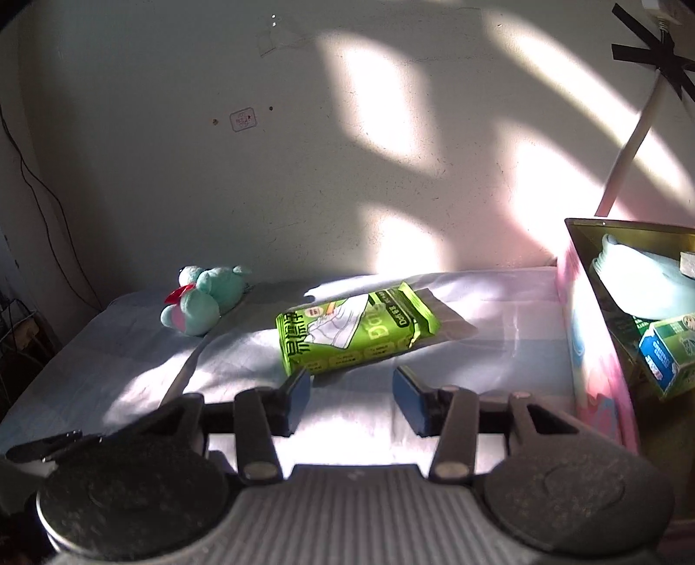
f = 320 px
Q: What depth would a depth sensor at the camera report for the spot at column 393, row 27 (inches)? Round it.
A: approximately 9 inches
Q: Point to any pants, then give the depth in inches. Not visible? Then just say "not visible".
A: not visible
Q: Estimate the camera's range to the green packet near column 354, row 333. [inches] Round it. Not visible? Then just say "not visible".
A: approximately 10 inches
